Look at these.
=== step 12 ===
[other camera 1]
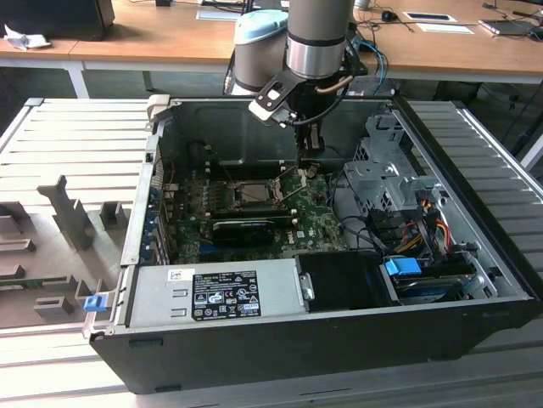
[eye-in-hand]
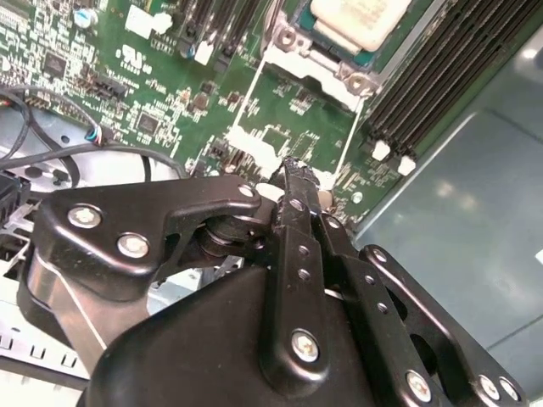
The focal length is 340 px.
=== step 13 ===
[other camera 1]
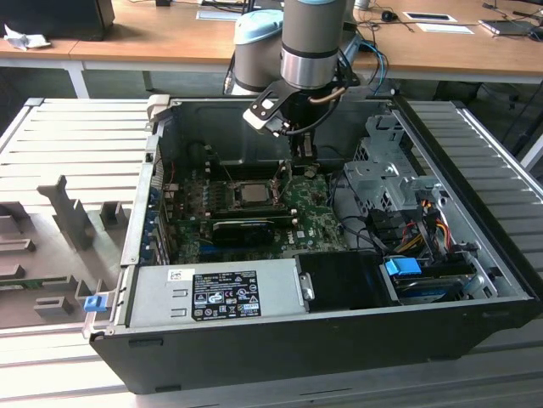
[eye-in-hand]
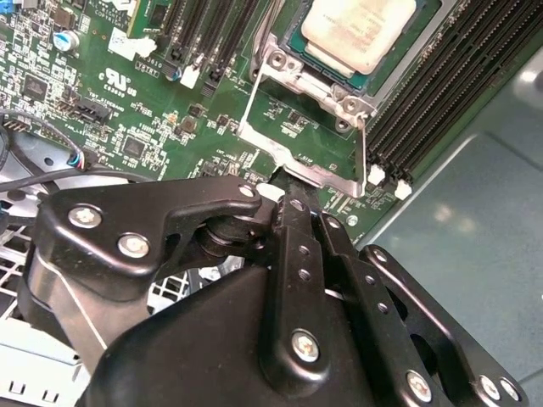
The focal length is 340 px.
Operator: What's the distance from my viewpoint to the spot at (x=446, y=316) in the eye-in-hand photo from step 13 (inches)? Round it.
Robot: 4 inches
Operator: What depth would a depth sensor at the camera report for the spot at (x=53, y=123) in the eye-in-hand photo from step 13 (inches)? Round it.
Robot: 8 inches
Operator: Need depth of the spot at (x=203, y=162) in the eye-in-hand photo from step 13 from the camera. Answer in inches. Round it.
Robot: 8 inches
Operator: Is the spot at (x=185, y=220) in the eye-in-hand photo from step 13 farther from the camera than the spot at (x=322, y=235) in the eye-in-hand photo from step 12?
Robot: no
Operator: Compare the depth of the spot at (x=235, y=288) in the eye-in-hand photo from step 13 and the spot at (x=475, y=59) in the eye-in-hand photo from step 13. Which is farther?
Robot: the spot at (x=475, y=59) in the eye-in-hand photo from step 13
